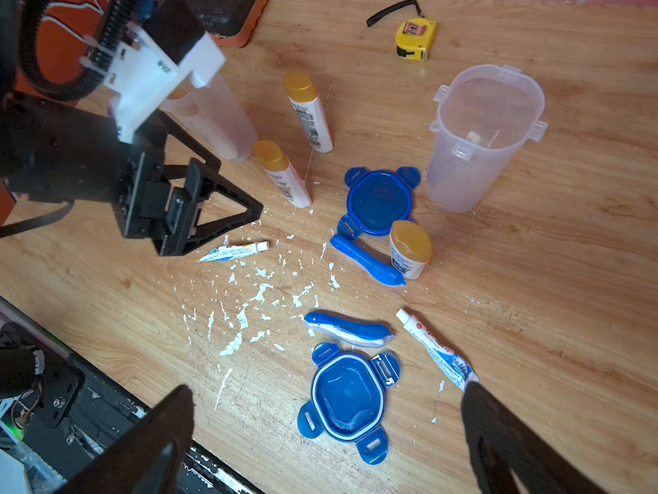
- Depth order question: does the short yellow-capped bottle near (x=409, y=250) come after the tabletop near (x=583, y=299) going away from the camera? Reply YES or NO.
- NO
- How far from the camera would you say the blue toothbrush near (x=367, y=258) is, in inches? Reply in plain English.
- The depth of the blue toothbrush near (x=367, y=258) is 13.4 inches.
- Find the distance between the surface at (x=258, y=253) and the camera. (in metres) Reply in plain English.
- Relative to the camera, the surface at (x=258, y=253) sits at a depth of 0.388 metres.
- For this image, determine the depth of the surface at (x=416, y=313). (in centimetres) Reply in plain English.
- The distance from the camera to the surface at (x=416, y=313) is 33.1 centimetres.
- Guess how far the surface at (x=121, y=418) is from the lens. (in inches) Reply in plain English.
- The surface at (x=121, y=418) has a depth from the camera of 15.0 inches.
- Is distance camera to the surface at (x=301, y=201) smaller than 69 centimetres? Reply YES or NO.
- YES
